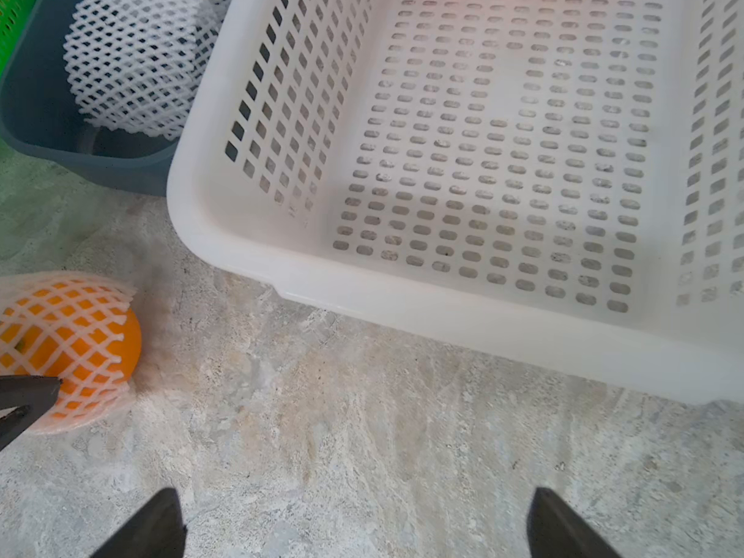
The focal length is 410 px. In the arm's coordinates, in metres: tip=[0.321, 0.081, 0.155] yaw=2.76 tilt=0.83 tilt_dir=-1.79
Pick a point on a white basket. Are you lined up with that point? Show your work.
White basket: pixel (618, 177)
Spot straight below the gripper: (397, 464)
Gap right in the image ≈ 0.135 m
Gap up in the image ≈ 0.147 m
Image right, in the arm's axes = (cos(yaw), sin(yaw)) = (cos(2.76), sin(2.76)) = (-0.928, 0.372)
Image up, in the arm's axes = (-sin(yaw), cos(yaw)) = (-0.372, -0.928)
Move = gap right × image right + gap up × image up = 0.135 × (-0.928, 0.372) + 0.147 × (-0.372, -0.928) = (-0.180, -0.086) m
New position = tip + move = (0.321, 0.081) + (-0.180, -0.086) = (0.141, -0.005) m
Distance to move = √((-0.180)² + (-0.086)²) = 0.199 m
Lined up (within 0.02 m)? 0.199 ≥ 0.02, so no
